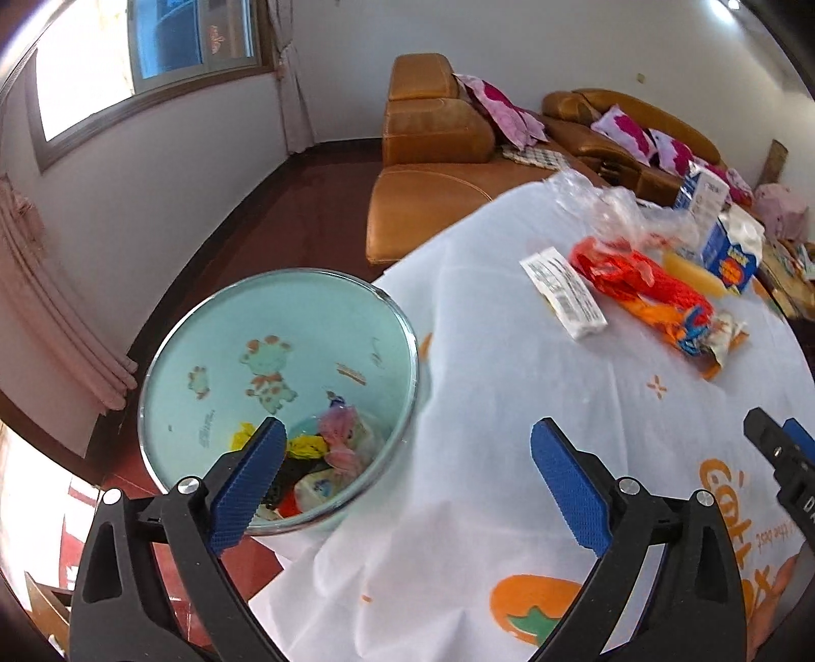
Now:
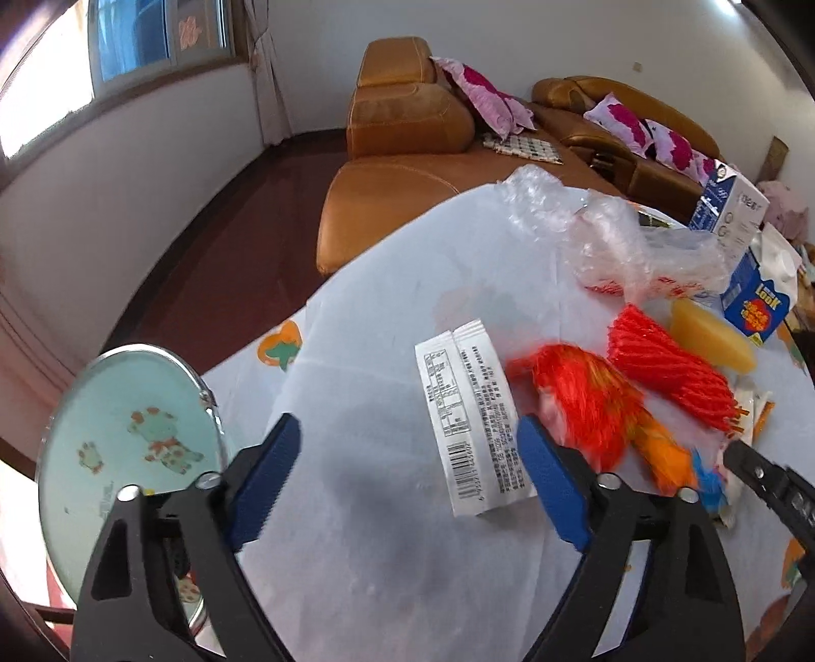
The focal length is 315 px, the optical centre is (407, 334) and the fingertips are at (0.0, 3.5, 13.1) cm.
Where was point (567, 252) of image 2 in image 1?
[592, 220]
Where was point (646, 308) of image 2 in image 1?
[645, 252]
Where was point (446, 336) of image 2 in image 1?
[537, 255]
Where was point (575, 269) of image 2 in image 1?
[597, 230]
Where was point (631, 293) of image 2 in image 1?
[634, 243]
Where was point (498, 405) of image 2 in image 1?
[575, 281]
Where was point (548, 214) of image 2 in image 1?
[581, 197]
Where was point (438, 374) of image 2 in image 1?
[539, 270]
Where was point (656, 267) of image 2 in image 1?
[649, 227]
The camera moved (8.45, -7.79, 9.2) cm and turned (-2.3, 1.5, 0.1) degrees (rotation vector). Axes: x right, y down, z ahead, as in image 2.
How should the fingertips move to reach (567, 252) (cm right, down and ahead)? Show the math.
Match in image 1: (592, 220)
Lens distortion: too large to triangulate
Depth ~ 18.0 cm
Right of the camera ~ 10.3 cm
Down from the camera ~ -5.3 cm
From the fingertips = (right, down, depth) - fingertips = (10.3, -5.3, 18.0) - (0.0, 3.5, 13.1) = (10.3, -8.8, 4.9) cm
Between the fingers? no
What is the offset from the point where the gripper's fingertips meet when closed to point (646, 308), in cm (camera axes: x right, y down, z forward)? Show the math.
Match in image 1: (645, 252)
Lens distortion: too large to triangulate
Depth ~ 17.1 cm
Right of the camera ~ 16.5 cm
Down from the camera ~ -1.8 cm
From the fingertips = (right, down, depth) - fingertips = (16.5, -1.8, 17.1) - (0.0, 3.5, 13.1) = (16.5, -5.3, 4.0) cm
Between the fingers? no
